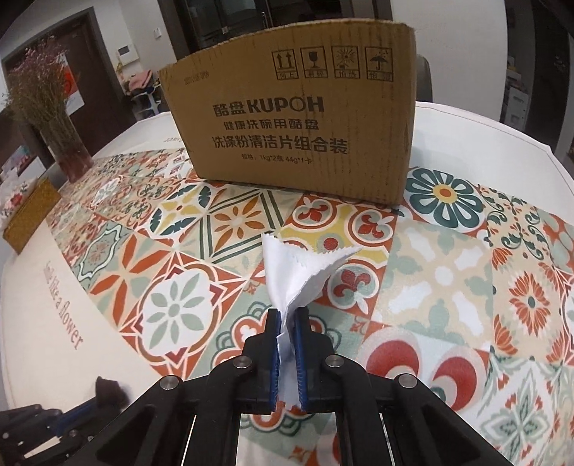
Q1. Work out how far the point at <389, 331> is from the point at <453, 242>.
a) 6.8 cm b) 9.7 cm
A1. b

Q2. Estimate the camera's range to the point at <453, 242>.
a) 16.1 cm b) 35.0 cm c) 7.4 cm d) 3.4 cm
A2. a

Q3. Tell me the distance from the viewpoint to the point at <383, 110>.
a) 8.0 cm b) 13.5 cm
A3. b

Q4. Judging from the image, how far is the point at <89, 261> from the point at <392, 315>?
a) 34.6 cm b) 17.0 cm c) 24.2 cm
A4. a

